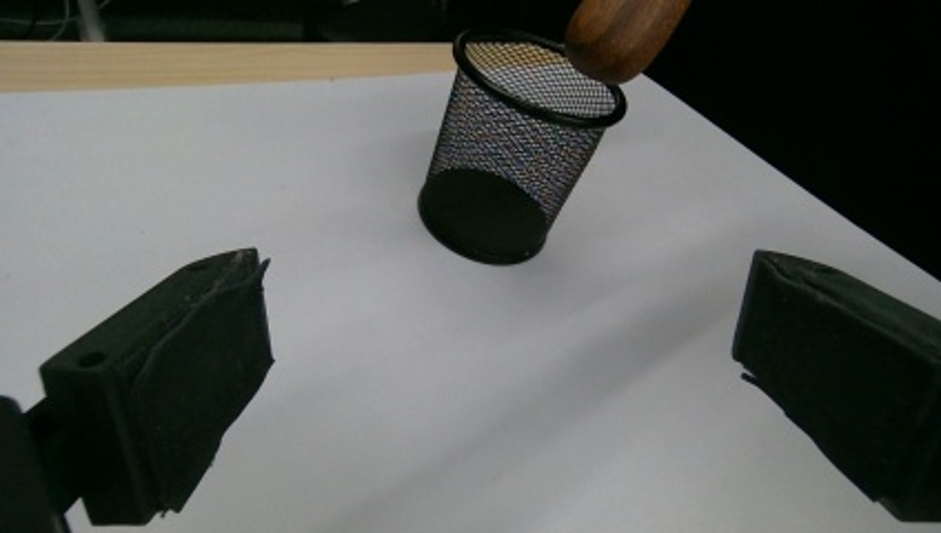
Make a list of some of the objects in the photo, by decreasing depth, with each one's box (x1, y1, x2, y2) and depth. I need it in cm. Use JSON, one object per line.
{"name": "black mesh pen holder", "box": [419, 31, 626, 264], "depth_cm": 21.4}
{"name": "brown wooden handle", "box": [566, 0, 690, 84], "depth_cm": 14.8}

